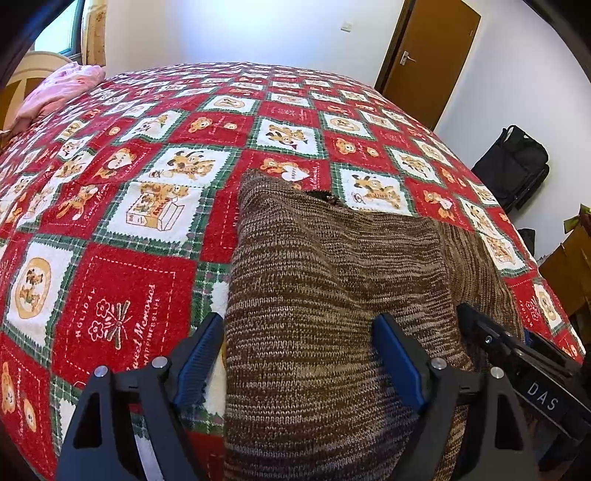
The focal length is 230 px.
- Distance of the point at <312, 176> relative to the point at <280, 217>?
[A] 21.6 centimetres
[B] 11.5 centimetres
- [B] 11.5 centimetres
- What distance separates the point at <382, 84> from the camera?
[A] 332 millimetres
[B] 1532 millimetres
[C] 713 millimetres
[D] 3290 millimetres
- [B] 1532 millimetres
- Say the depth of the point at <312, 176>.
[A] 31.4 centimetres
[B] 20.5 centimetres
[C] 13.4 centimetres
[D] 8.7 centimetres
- [B] 20.5 centimetres
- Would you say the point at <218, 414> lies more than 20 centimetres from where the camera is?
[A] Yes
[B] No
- [B] No
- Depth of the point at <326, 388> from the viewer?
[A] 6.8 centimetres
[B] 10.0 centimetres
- [A] 6.8 centimetres
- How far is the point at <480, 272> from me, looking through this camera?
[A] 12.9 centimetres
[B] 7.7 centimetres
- [A] 12.9 centimetres
